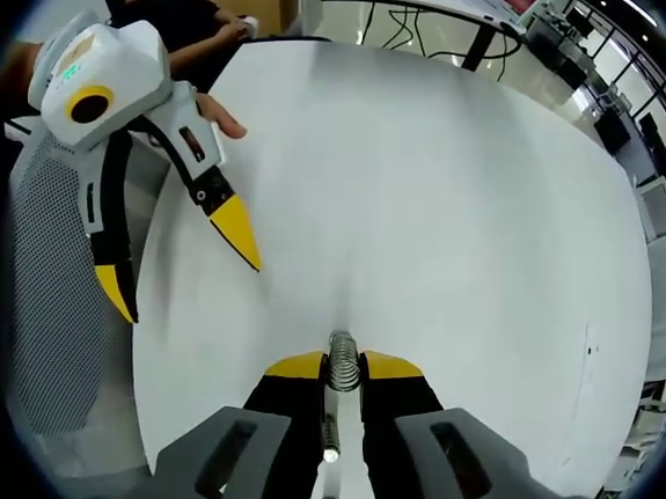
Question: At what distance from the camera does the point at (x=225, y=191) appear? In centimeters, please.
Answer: 13.4 cm.

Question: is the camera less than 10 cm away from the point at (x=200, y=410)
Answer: No

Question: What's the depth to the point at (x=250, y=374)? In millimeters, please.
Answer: Its depth is about 171 mm.

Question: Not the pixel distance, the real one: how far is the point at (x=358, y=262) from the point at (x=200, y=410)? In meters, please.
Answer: Estimated: 0.194 m.

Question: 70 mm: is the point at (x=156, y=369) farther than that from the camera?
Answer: Yes

